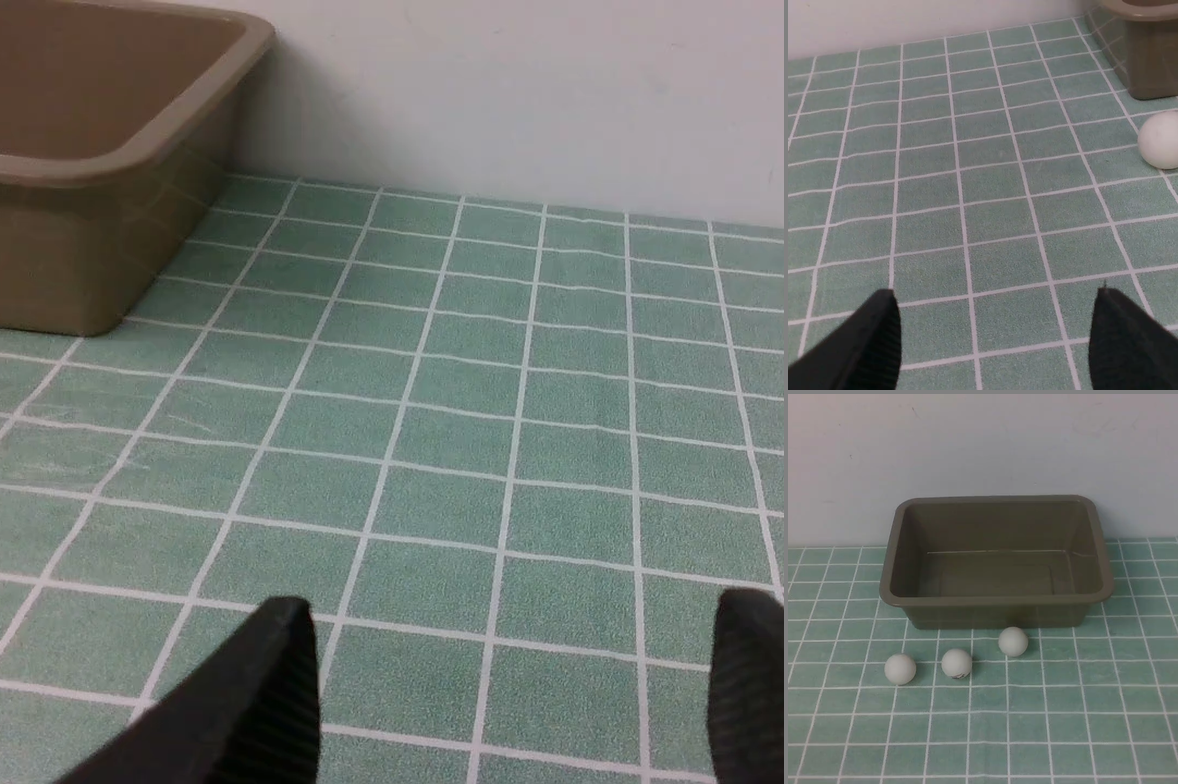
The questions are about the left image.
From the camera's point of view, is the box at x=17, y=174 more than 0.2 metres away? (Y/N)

Y

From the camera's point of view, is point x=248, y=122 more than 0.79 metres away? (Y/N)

N

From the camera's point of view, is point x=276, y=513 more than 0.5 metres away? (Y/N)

N

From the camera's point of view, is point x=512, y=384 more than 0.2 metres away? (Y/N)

Y

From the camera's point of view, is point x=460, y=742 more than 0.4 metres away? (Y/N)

N

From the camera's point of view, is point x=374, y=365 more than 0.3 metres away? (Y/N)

Y

